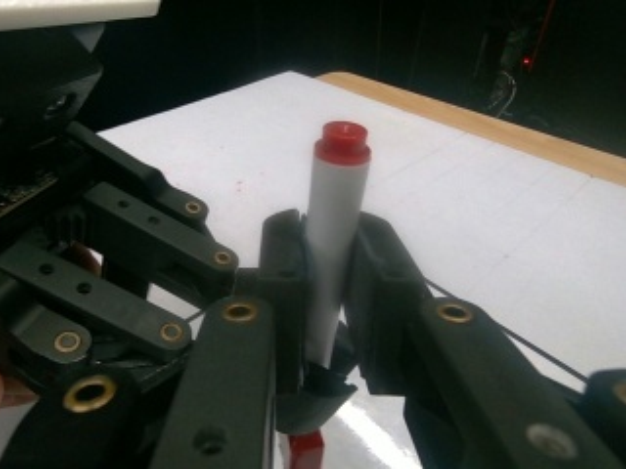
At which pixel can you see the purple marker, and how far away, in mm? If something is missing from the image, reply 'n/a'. n/a
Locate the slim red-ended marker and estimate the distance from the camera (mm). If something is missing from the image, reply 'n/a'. (335, 245), 90 mm
